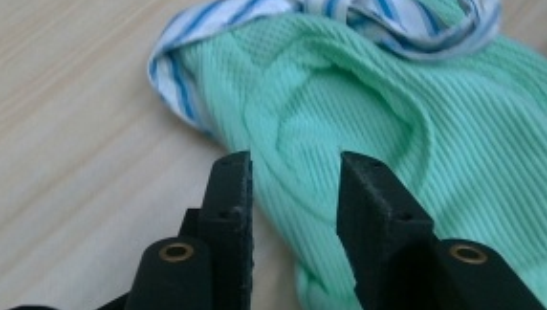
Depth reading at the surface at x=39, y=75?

Approximately 175 millimetres

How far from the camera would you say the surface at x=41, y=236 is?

Approximately 147 millimetres

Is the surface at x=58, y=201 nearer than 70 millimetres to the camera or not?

No

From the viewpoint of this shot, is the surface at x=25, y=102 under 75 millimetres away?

No

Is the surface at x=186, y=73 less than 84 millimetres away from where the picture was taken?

No

